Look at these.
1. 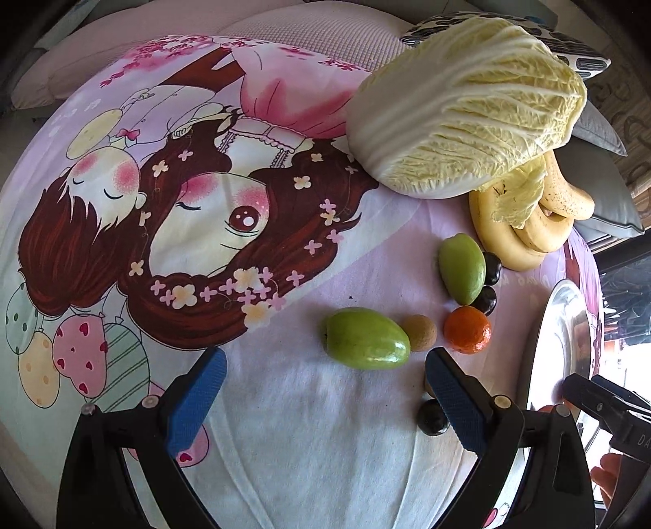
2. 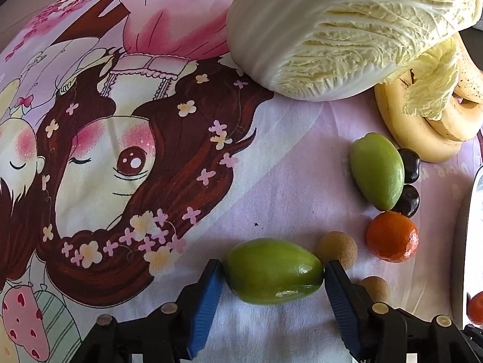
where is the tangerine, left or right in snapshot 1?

right

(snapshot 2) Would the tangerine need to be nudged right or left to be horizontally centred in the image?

left

